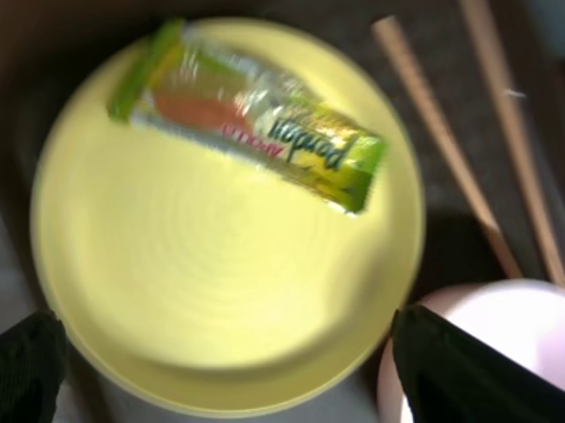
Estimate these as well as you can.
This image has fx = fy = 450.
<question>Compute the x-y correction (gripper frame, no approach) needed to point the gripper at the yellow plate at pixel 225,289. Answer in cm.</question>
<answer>Move 0.1cm right and 8.2cm down.</answer>
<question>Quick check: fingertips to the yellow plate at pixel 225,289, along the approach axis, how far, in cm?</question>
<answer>About 10.9cm along the axis.</answer>
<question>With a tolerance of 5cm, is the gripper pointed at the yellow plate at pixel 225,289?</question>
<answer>no</answer>
